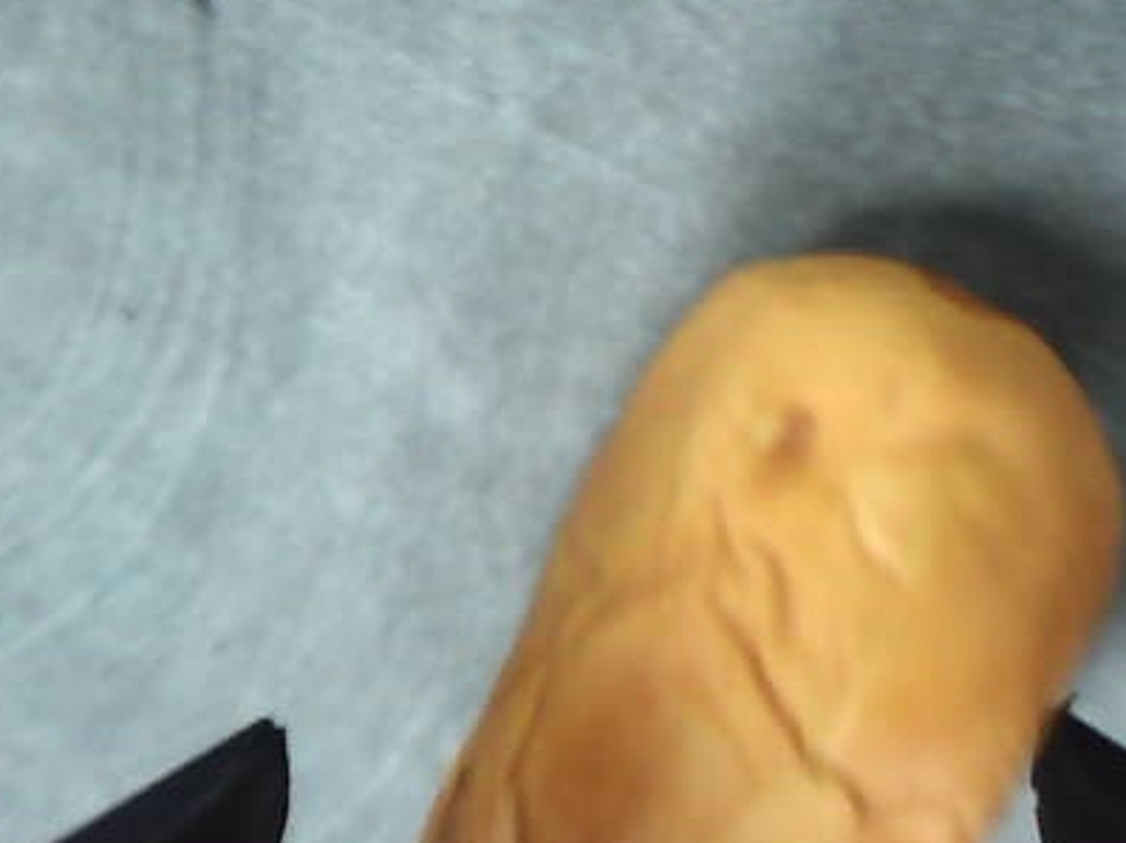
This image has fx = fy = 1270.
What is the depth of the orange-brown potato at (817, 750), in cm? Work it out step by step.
True size ≈ 4.4 cm
Opposite edges: (532, 608), (982, 833)
Size in the image = √((982 - 532)² + (833 - 608)²) = 503 px
Distance from the camera = focal length × true size / size in the image = 1270 × 4.4 / 503 = 11.1 cm
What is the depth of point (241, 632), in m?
0.169
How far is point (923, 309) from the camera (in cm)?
11.1
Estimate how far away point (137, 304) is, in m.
0.164
